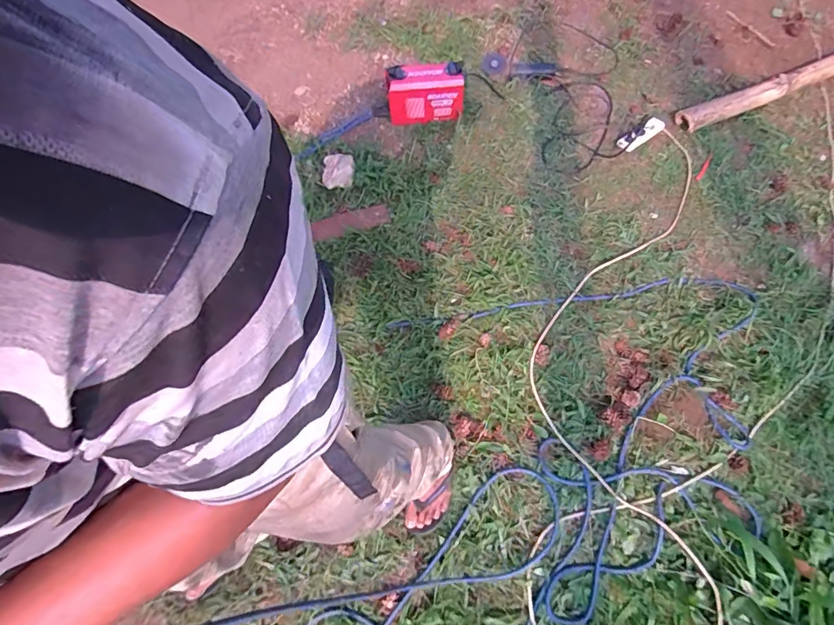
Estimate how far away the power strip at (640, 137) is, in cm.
163.6
